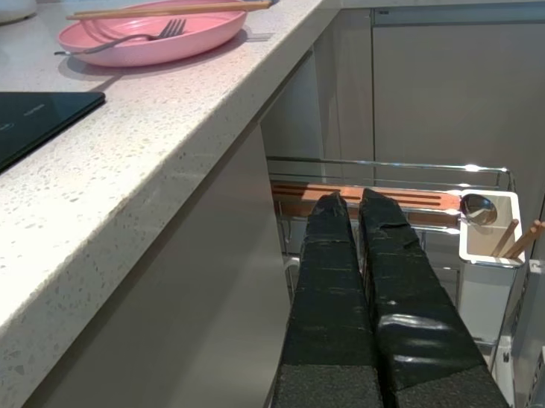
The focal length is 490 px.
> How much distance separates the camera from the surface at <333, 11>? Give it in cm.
71.7 cm
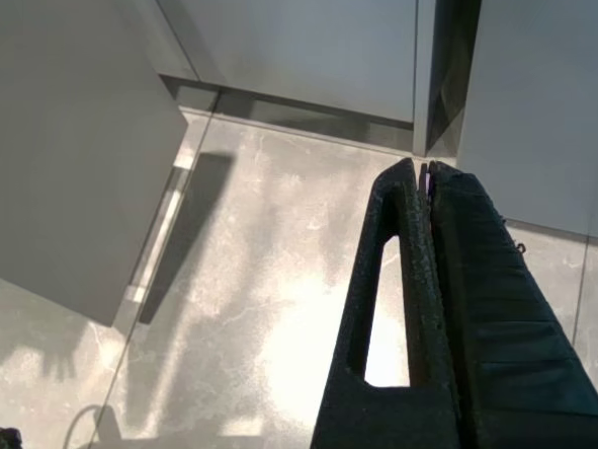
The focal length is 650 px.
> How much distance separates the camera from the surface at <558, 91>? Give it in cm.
54.7 cm
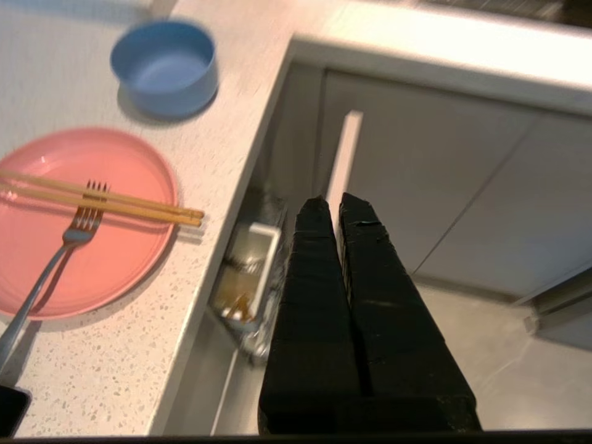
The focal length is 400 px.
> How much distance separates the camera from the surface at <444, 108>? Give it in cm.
58.9 cm
